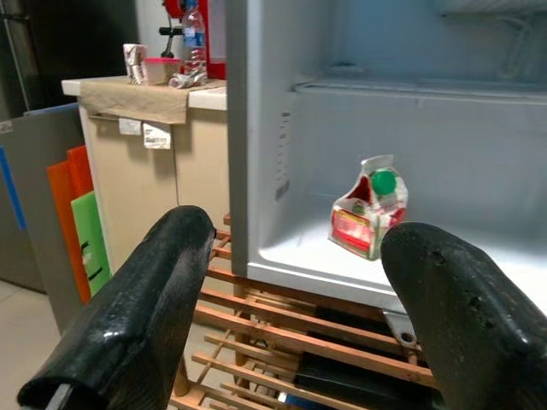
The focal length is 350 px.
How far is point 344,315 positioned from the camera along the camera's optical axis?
1.333 feet

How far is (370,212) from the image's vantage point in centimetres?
40.4

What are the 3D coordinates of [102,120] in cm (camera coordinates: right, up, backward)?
(-46.9, 22.1, -94.2)

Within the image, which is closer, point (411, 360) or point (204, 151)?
point (411, 360)

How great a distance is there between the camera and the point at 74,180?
1020mm

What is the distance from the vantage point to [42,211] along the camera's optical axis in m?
0.959

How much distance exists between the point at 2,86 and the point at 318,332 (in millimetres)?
1058

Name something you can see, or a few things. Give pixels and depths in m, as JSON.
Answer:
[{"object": "carton", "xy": [369, 219], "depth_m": 0.405}]

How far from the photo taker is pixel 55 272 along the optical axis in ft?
3.344

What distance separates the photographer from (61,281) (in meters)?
1.042

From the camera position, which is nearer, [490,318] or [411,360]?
[490,318]

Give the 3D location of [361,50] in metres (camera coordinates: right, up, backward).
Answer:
(0.150, 0.257, -0.591)

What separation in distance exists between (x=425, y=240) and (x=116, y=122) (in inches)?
39.04

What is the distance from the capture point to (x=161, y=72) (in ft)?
2.924

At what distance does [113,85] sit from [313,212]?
0.676 metres

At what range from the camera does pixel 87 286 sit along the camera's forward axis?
44.09 inches

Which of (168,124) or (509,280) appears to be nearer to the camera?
(509,280)

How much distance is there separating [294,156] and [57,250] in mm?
880
